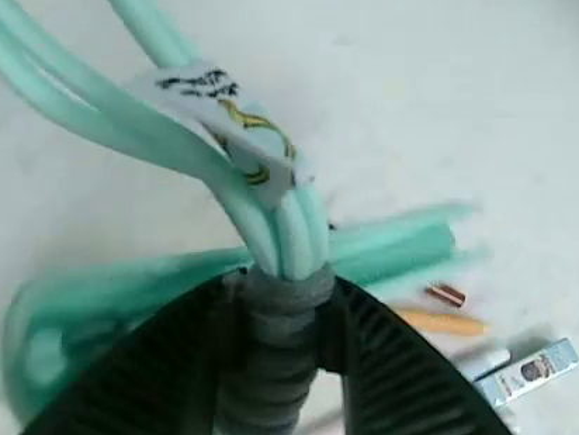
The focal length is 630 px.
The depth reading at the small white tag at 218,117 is 114 millimeters.
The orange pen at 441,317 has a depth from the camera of 355 millimeters.
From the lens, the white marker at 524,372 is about 342 millimeters away.
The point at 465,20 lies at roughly 417 millimeters from the camera.
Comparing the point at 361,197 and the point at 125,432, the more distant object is the point at 361,197.
